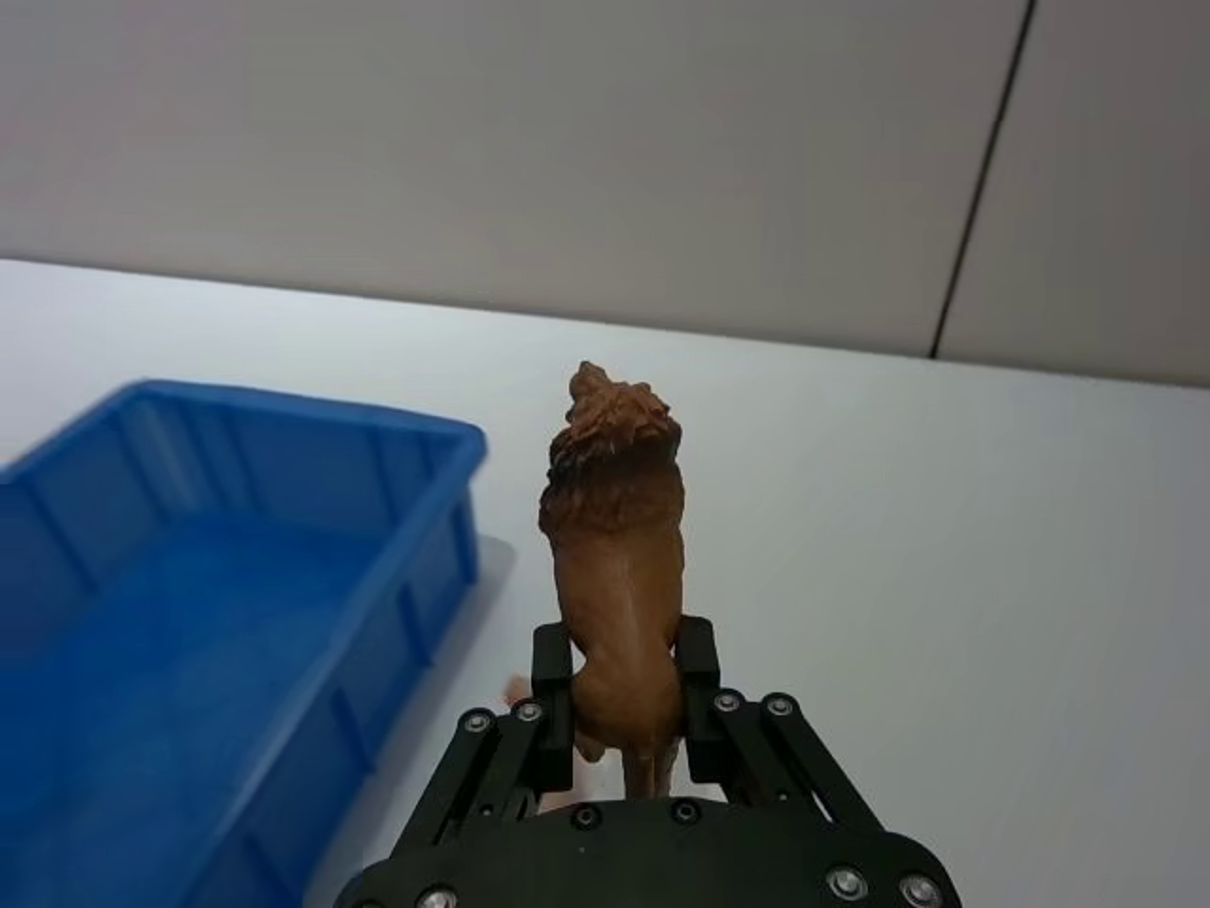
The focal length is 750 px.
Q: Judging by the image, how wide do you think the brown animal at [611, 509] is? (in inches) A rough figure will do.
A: 1 in
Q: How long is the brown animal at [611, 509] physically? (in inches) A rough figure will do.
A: 3 in
